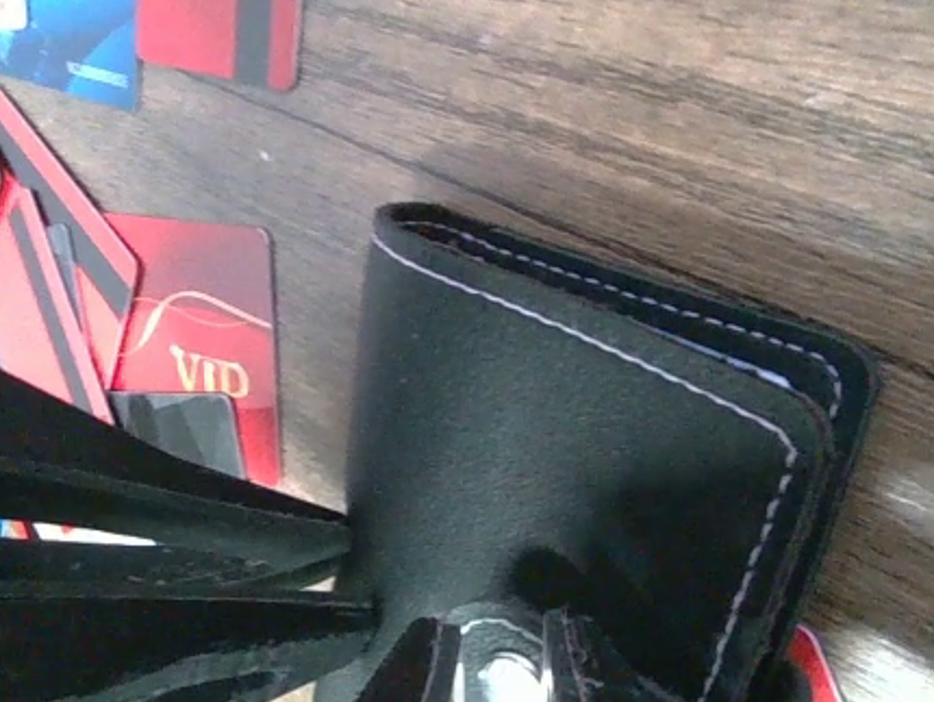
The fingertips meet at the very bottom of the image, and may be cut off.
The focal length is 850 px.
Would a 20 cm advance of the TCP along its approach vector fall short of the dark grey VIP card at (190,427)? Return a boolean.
False
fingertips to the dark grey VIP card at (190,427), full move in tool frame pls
7.1 cm left / 2.4 cm down / 9.7 cm forward.
